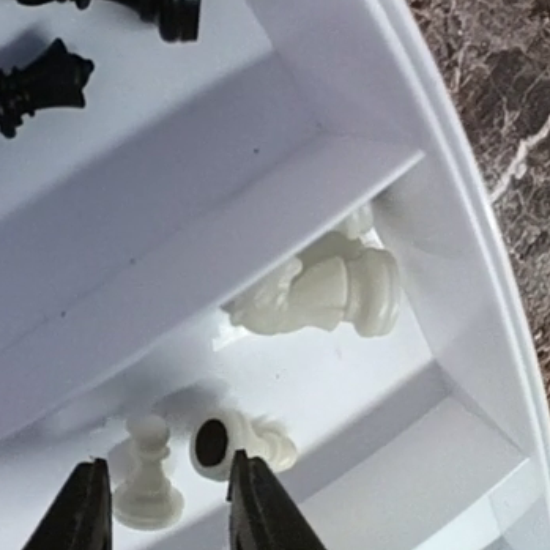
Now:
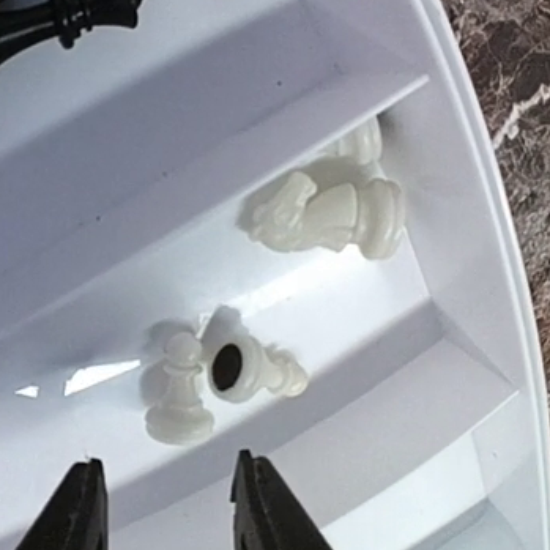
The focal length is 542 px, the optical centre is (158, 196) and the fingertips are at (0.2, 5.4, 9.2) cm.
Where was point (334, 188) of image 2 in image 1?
[321, 263]
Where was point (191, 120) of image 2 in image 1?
[158, 200]
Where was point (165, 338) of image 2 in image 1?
[133, 421]
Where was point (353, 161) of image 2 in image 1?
[341, 236]
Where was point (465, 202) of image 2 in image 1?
[465, 265]
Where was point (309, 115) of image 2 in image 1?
[289, 195]
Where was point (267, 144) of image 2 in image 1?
[249, 225]
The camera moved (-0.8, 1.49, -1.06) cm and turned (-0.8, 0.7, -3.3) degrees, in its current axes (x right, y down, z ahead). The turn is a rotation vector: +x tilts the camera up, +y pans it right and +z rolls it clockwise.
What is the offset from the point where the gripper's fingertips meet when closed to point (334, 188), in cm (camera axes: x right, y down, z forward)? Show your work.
Same point in image 1: (321, 263)
Lens distortion: small
Corrected for the turn = (321, 263) rotated by (0.8, -0.7, 3.3) degrees = (310, 264)
Parallax in y = 264 - 188 = 76 px
Pixels from centre = 264 - 196 = 68 px
Depth = (focal length * move down - pixels from centre * move ahead) / parallax = (542 * 1.49 - 68 * (-1.06)) / 76 = (807.58 - (-72.08)) / 76 = 879.66 / 76 = 11.6 cm
Right of the camera = (x - centre x) * depth / focal length = (334 - 158) * 11.6 / 542 = 3.8 cm
Down from the camera = (y - centre y) * depth / focal length = (188 - 196) * 11.6 / 542 = -0.2 cm
Offset = (right, down, depth) - fingertips = (3.8, -0.2, 11.6) - (0.2, 5.4, 9.2) = (3.6, -5.6, 2.4) cm
Would the fingertips close on that exact spot? no
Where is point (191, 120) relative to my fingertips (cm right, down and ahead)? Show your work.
Same point in image 1: (158, 200)
Lens distortion: small
Corrected for the turn = (158, 200) rotated by (0.8, -0.7, 3.3) degrees = (151, 192)
Parallax in y = 192 - 120 = 72 px
Pixels from centre = 192 - 196 = -4 px
Depth = (focal length * move down - pixels from centre * move ahead) / parallax = (542 * 1.49 - (-4) * (-1.06)) / 72 = (807.58 - 4.24) / 72 = 803.34 / 72 = 11.2 cm
Right of the camera = (x - centre x) * depth / focal length = (191 - 158) * 11.2 / 542 = 0.7 cm
Down from the camera = (y - centre y) * depth / focal length = (120 - 196) * 11.2 / 542 = -1.6 cm
Offset = (right, down, depth) - fingertips = (0.7, -1.6, 11.2) - (0.2, 5.4, 9.2) = (0.5, -7.0, 2.0) cm
Would the fingertips close on that exact spot? no
